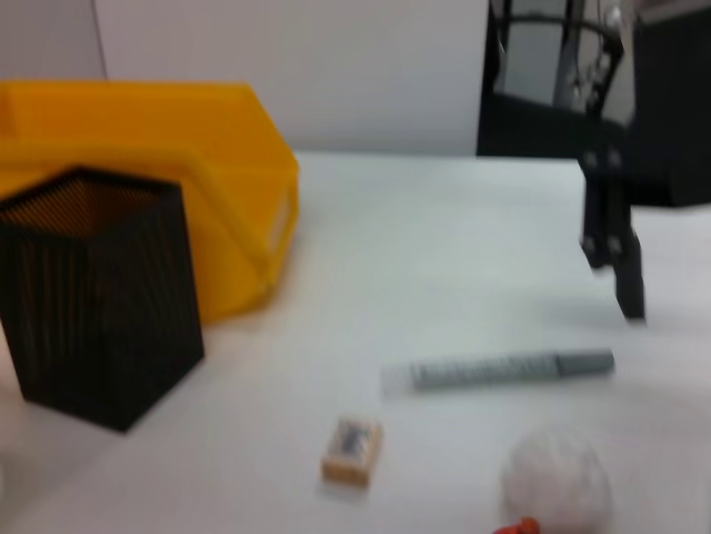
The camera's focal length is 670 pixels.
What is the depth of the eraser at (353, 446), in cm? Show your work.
Physical size ≈ 3.3 cm
Opposite edges: (342, 482), (362, 420)
Size in the image = √((362 - 342)² + (482 - 420)²) = 65 px
Distance from the camera = focal length × physical size / size in the image = 670 × 3.3 / 65 = 34.0 cm
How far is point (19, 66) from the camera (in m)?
0.703
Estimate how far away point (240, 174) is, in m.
0.511
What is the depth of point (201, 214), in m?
0.388
